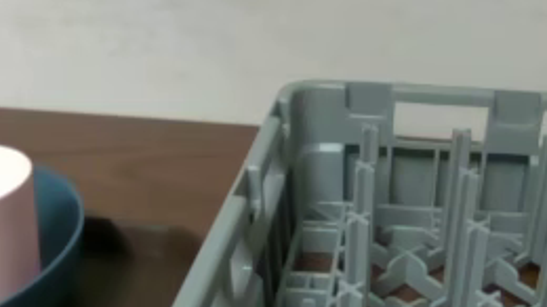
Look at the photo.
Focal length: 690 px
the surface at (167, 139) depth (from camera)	61.7 cm
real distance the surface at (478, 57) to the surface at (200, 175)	25.0 cm
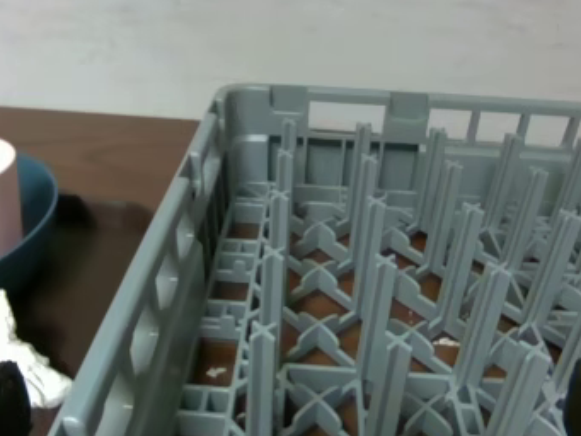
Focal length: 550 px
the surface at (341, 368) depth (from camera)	29.8 cm
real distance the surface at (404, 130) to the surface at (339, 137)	5.1 cm
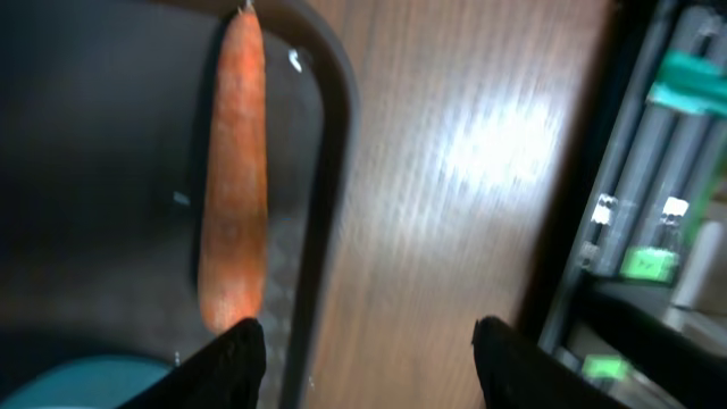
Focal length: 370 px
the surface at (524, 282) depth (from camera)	20.7 cm
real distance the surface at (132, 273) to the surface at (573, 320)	22.3 cm
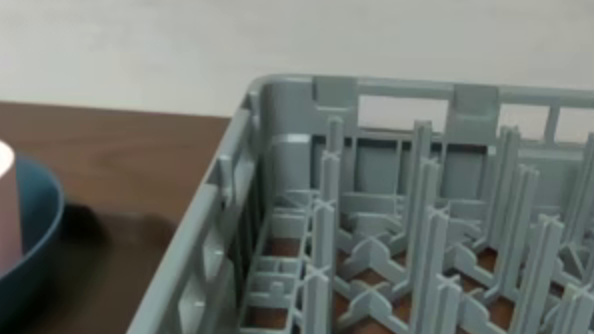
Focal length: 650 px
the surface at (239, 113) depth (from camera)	37.8 cm
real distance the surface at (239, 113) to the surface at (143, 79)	28.5 cm
